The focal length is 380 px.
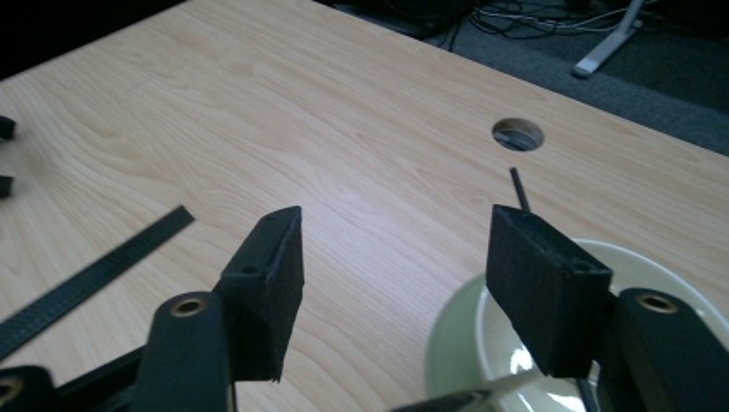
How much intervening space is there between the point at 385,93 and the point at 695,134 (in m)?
1.376

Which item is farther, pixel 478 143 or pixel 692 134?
pixel 692 134

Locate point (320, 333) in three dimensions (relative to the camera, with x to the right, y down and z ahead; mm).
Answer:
(-30, 88, 257)

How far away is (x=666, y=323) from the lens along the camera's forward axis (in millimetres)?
60

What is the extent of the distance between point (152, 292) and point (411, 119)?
0.283 metres

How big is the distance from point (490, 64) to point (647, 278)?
1.537 metres

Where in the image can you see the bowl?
[516,342]

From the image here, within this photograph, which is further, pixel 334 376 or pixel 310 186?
pixel 310 186

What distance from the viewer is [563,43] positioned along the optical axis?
5.302 ft

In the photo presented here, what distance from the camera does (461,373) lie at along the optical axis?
235 mm

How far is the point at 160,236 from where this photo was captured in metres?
0.310

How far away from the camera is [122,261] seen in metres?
0.296

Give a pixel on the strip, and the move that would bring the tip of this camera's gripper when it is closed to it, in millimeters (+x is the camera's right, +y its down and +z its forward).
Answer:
(95, 275), offset (-219, 48, 178)

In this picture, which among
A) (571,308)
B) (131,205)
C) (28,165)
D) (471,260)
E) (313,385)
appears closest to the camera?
(571,308)

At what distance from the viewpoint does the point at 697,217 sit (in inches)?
11.78

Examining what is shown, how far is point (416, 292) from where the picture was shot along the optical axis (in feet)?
0.893

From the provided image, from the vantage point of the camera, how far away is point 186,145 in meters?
0.382

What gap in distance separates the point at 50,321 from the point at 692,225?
493mm

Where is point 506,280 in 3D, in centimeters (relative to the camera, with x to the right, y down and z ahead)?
(3.5, 1.8, 9.1)
